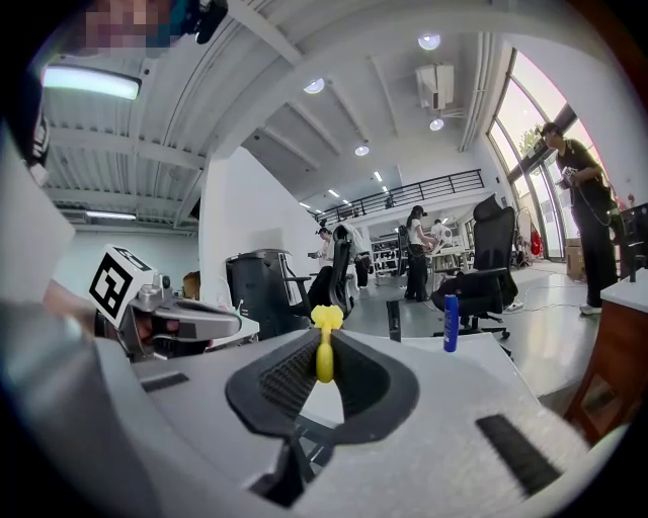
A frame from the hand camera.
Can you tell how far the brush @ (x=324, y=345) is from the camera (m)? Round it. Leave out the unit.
0.10
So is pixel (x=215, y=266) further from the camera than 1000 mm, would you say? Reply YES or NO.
YES.
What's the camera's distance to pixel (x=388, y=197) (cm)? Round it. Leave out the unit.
568
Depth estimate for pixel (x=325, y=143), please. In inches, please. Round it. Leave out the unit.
198
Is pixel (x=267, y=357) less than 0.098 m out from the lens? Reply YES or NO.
YES.
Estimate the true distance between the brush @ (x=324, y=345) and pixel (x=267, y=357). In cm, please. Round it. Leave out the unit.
5
